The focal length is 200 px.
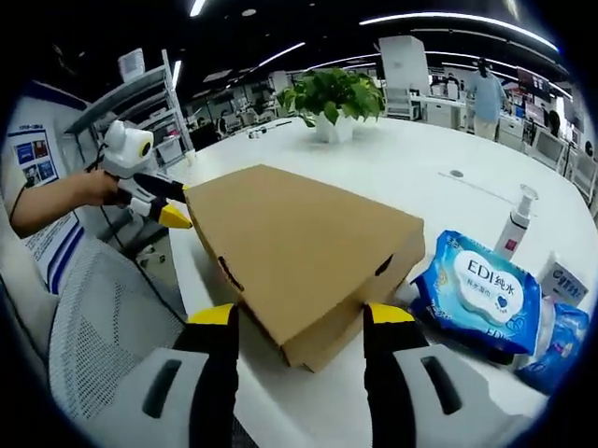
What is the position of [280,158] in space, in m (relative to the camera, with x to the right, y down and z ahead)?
(-0.067, -0.217, 0.659)

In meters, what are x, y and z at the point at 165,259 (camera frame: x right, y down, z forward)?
(-1.329, 0.390, 1.597)

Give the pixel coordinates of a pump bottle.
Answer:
(517, 224)

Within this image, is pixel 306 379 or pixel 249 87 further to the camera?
pixel 249 87

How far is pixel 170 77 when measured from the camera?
1.326 meters

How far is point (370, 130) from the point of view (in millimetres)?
762

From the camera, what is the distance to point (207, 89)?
495.0 cm

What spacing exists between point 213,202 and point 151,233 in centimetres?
228.2

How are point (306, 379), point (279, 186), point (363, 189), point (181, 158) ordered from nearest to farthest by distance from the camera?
1. point (306, 379)
2. point (279, 186)
3. point (363, 189)
4. point (181, 158)

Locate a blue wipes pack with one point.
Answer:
(476, 294)

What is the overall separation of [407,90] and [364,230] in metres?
3.430

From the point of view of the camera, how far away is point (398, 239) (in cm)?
12.5

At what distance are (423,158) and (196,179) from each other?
32.51 inches

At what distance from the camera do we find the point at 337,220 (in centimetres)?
14.9

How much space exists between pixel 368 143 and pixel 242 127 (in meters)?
5.952

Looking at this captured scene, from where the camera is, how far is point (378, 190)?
0.369 m

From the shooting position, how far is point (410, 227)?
5.33 inches

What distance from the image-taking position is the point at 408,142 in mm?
577

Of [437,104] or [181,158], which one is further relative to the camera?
[437,104]
